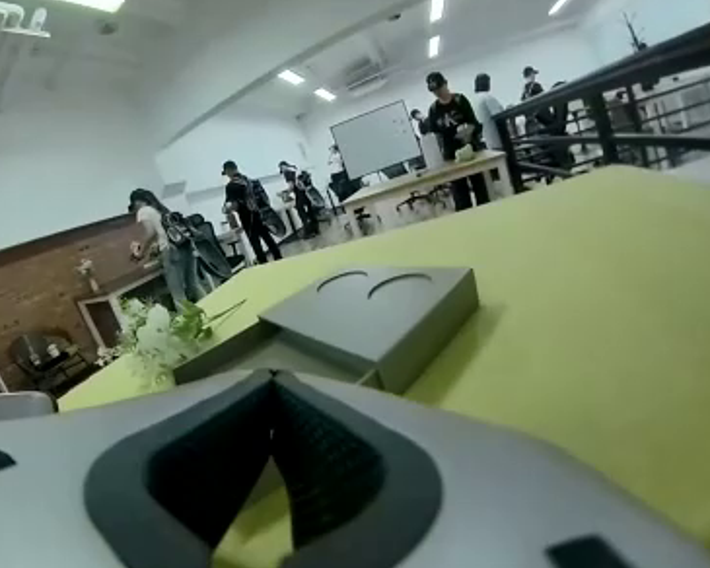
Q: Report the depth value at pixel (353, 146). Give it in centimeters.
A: Somewhere near 400.6 cm.
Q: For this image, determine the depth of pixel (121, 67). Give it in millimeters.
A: 2119 mm, roughly.
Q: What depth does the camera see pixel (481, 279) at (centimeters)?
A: It's 43.1 cm away.
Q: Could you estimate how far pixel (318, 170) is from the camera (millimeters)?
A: Estimated at 5824 mm.
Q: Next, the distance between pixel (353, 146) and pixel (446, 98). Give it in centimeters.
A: They're about 193.7 cm apart.
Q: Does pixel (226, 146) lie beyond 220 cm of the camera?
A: yes
